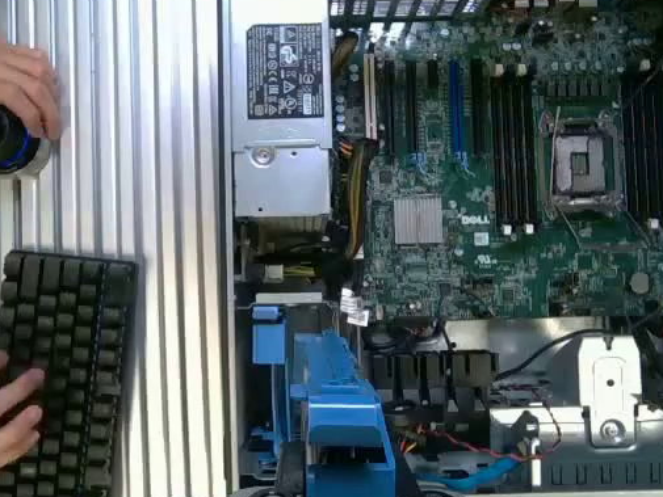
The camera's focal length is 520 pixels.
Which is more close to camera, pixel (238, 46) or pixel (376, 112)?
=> pixel (238, 46)
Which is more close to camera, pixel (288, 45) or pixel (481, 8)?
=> pixel (288, 45)
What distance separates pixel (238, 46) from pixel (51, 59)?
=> 278 mm
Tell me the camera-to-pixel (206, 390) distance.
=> 492 mm
